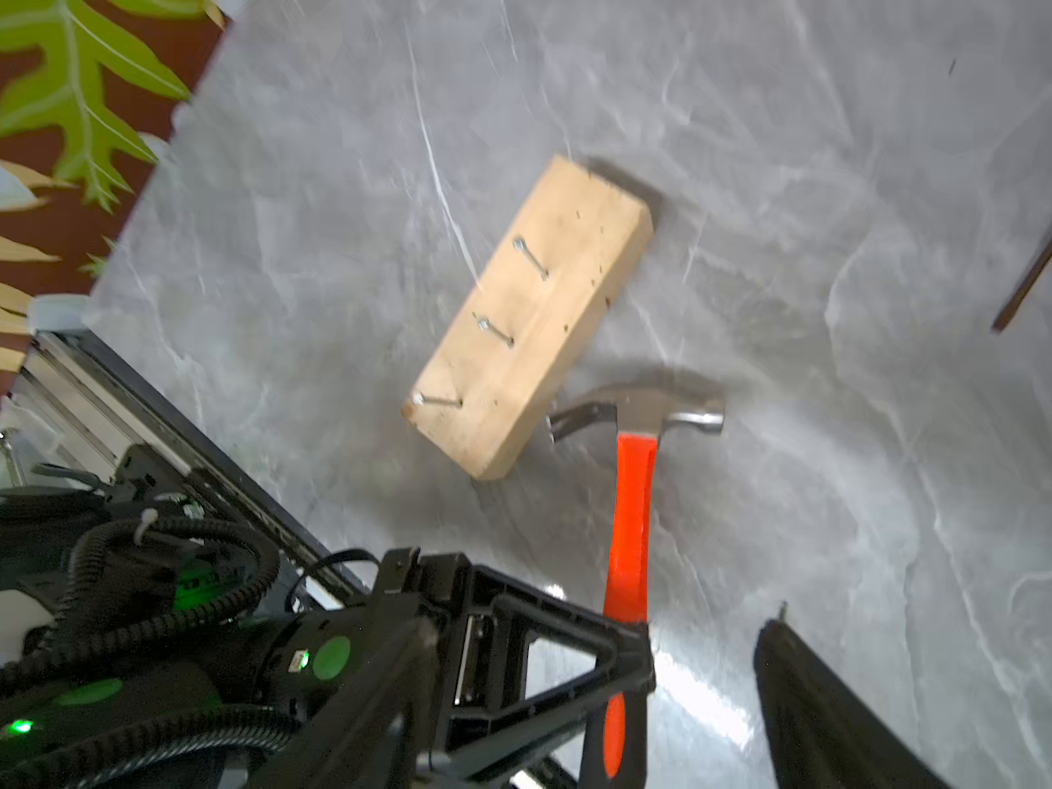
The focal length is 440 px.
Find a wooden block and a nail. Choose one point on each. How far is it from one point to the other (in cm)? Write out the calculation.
Wooden block: at (583, 223), depth ≈ 29.5 cm
Nail: at (522, 248), depth ≈ 29.1 cm
Offset across the image ≈ 4.3 cm
Depth offset = 29.5 − 29.1 = 0.4 cm
Distance = √(offset across the image² + depth offset²) = √(4.3² + 0.4²) = 4.3 cm
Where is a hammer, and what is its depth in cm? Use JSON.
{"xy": [644, 409], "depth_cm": 29.5}
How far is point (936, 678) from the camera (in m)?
0.251
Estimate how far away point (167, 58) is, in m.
0.475
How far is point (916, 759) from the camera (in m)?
0.061
